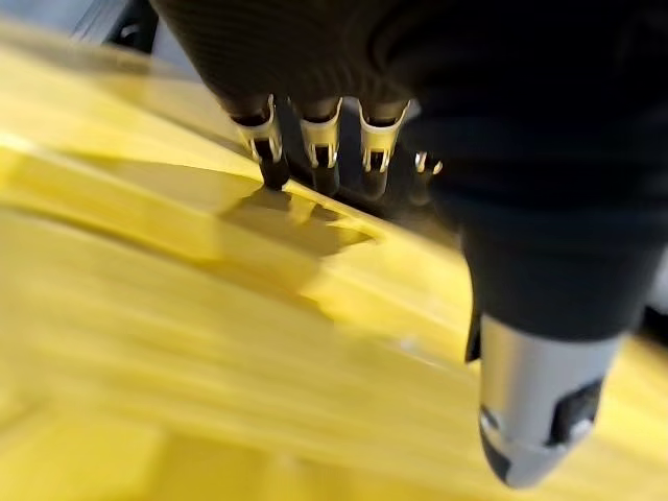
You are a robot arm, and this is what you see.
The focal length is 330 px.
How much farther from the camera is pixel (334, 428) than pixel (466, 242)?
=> Around 6.9 cm deeper.
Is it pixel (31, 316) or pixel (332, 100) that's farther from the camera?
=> pixel (332, 100)
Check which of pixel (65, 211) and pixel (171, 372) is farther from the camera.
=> Pixel (171, 372) is the farther one.
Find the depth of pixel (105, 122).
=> I'd say 13.3 cm.
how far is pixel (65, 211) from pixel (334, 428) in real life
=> 11.8 cm or so.
